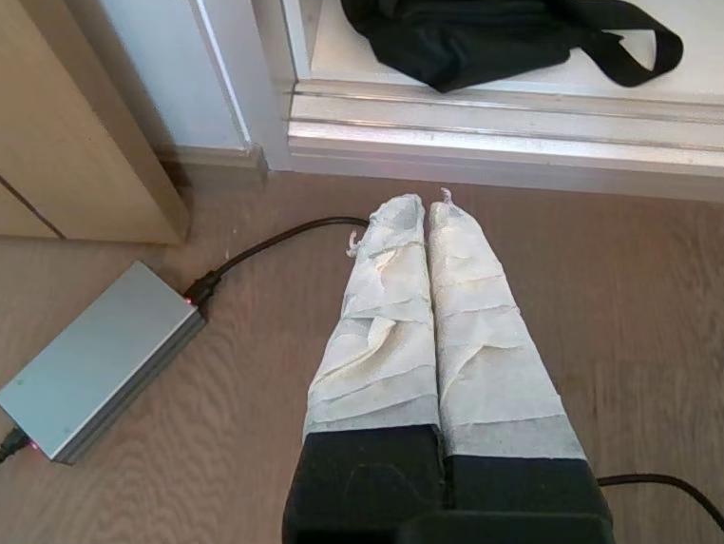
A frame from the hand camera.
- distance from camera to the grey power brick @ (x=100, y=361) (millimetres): 685
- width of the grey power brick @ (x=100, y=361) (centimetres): 11.2
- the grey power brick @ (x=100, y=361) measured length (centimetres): 21.7
